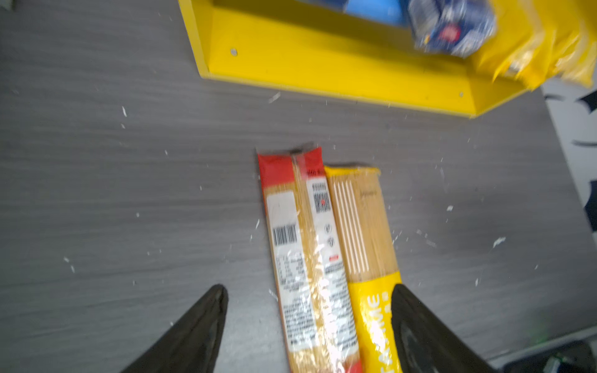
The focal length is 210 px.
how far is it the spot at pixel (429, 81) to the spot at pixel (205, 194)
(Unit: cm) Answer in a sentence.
The straight-line distance between the spot at pixel (429, 81) and the spot at pixel (205, 194) is 42.8 centimetres.
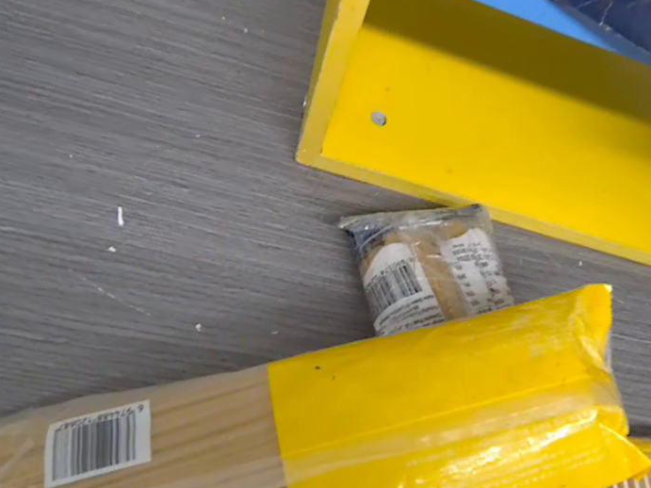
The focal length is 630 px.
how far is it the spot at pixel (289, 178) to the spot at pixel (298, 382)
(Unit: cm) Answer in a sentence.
The straight-line distance between the spot at pixel (289, 178) and the spot at pixel (298, 382) is 14.5 centimetres.
